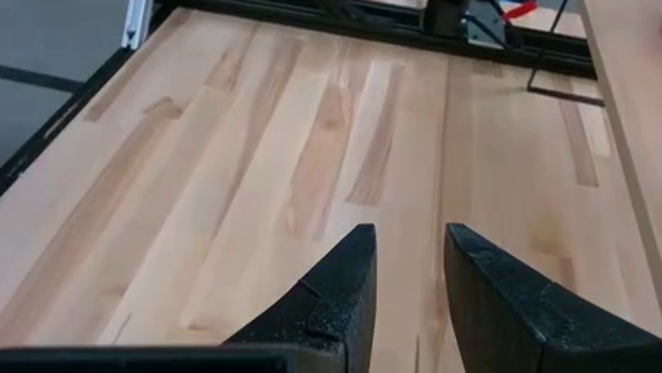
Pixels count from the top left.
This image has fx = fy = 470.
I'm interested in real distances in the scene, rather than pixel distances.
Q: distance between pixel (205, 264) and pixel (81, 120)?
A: 217 millimeters
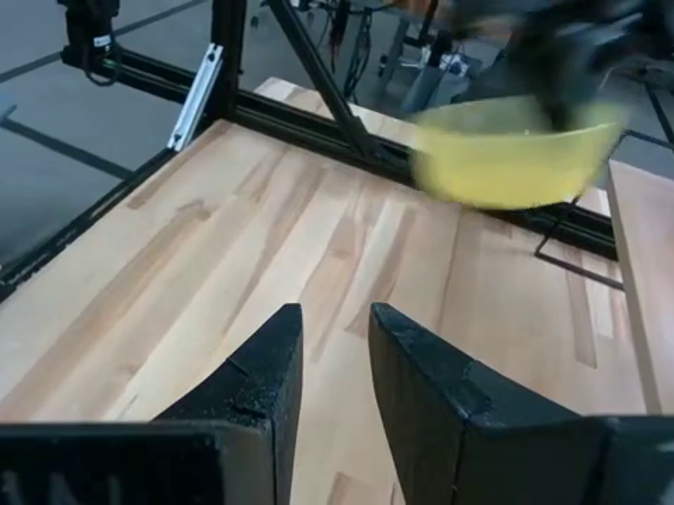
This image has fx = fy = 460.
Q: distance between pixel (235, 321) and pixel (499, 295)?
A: 300 millimeters
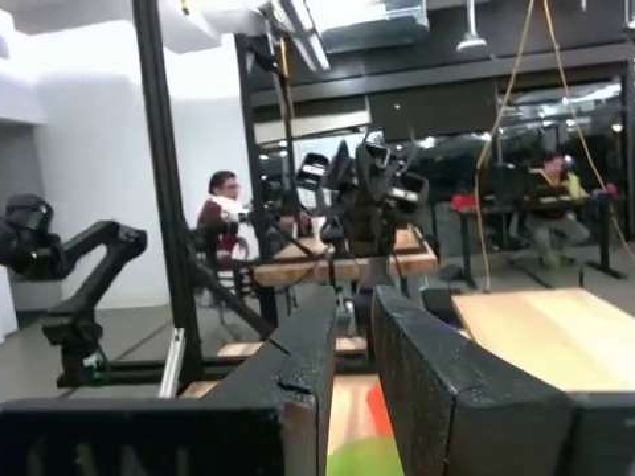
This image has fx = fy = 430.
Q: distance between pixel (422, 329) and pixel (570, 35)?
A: 4612 millimeters
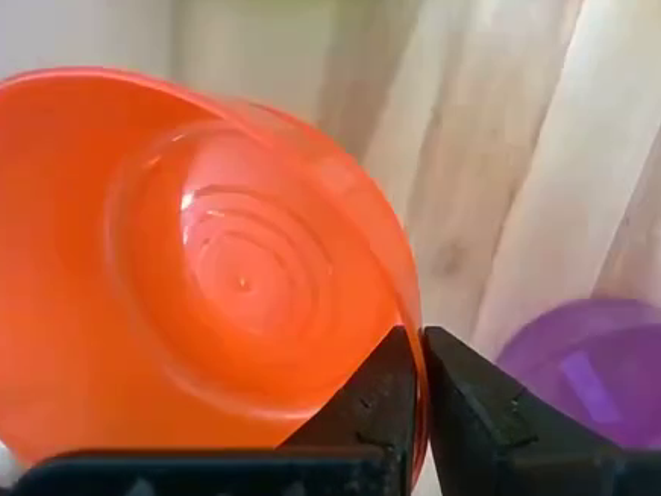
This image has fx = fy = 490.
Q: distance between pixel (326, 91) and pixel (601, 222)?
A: 147 millimeters
